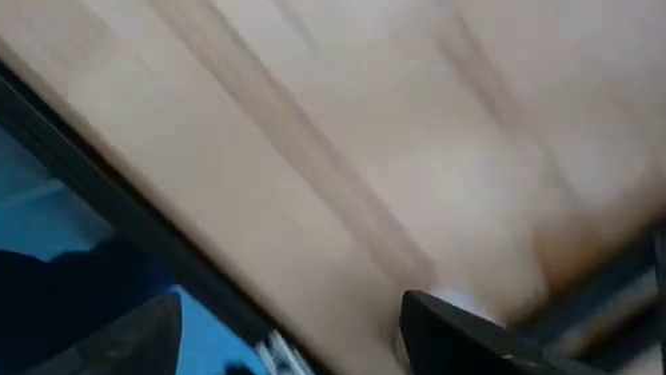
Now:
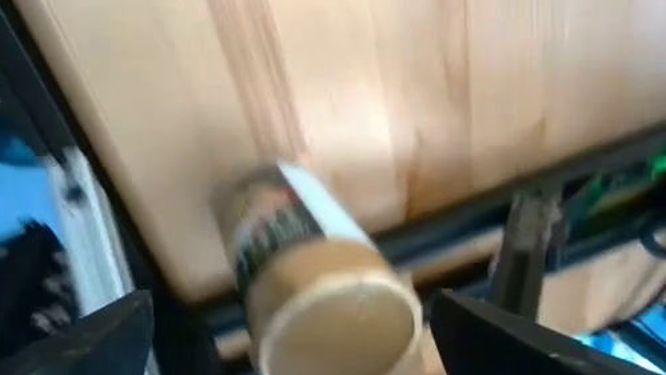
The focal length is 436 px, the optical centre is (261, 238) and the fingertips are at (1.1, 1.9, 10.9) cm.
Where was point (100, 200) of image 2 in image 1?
[299, 363]
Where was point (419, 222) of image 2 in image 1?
[563, 296]
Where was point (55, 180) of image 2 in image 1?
[265, 359]
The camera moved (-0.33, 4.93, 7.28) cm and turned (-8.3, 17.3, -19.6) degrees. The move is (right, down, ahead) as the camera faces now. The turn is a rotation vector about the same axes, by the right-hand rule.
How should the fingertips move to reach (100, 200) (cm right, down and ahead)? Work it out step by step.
In image 1: (299, 363)
Lens distortion: small
Corrected for the turn = (299, 363) rotated by (8.3, -17.3, 19.6) degrees = (135, 283)
Parallax in y = 283 − 200 = 83 px
Pixels from centre = 283 − 238 = 45 px
Depth = (focal length × move down − pixels from centre × move ahead) ÷ parallax = (436 × 4.93 − 45 × 7.28) ÷ 83 = (2149.48 − 327.6) ÷ 83 = 1821.88 ÷ 83 = 22.0 cm
Right of the camera = (x − centre x) × depth ÷ focal length = (100 − 261) × 22.0 ÷ 436 = -8.1 cm
Down from the camera = (y − centre y) × depth ÷ focal length = (200 − 238) × 22.0 ÷ 436 = -1.9 cm
Offset = (right, down, depth) − fingertips = (-8.1, -1.9, 22.0) − (1.1, 1.9, 10.9) = (-9.2, -3.8, 11.1) cm
Would the fingertips close on that exact spot? no
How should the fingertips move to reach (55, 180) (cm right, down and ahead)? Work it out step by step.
In image 1: (265, 359)
Lens distortion: small
Corrected for the turn = (265, 359) rotated by (8.3, -17.3, 19.6) degrees = (102, 270)
Parallax in y = 270 − 180 = 90 px
Pixels from centre = 270 − 238 = 32 px
Depth = (focal length × move down − pixels from centre × move ahead) ÷ parallax = (436 × 4.93 − 32 × 7.28) ÷ 90 = (2149.48 − 232.96) ÷ 90 = 1916.52 ÷ 90 = 21.3 cm
Right of the camera = (x − centre x) × depth ÷ focal length = (55 − 261) × 21.3 ÷ 436 = -10.1 cm
Down from the camera = (y − centre y) × depth ÷ focal length = (180 − 238) × 21.3 ÷ 436 = -2.8 cm
Offset = (right, down, depth) − fingertips = (-10.1, -2.8, 21.3) − (1.1, 1.9, 10.9) = (-11.2, -4.7, 10.4) cm
Would the fingertips close on that exact spot? no
